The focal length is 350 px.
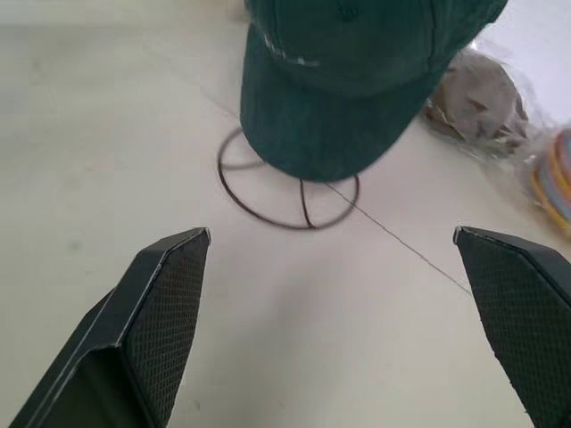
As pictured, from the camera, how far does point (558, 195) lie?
39.3 cm

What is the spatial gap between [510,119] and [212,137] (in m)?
0.387

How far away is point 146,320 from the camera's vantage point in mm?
63

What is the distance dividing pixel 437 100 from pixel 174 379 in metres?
0.498

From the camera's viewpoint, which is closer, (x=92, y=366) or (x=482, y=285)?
(x=92, y=366)

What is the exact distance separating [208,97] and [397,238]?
27.0 centimetres

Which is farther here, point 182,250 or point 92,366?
point 182,250

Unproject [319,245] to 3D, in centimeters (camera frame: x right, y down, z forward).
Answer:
(3.5, 2.9, 33.1)

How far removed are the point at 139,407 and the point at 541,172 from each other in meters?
0.502

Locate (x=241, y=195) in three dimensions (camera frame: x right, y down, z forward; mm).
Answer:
(-40, -18, 345)

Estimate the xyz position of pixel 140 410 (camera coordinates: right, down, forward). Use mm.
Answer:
(-25, 35, 62)

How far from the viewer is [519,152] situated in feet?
1.545

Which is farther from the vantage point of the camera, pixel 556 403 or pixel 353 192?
pixel 353 192

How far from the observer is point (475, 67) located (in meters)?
0.484

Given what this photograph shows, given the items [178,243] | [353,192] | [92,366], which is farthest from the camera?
[353,192]

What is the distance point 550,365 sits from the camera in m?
0.064

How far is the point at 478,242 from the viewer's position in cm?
9.0

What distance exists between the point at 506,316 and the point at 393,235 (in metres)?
0.288

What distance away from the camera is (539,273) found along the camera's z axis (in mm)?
67

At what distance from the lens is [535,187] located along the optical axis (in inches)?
16.62

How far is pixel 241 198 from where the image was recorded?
1.125 feet

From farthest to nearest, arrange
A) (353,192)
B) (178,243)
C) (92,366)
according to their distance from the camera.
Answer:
(353,192) > (178,243) > (92,366)
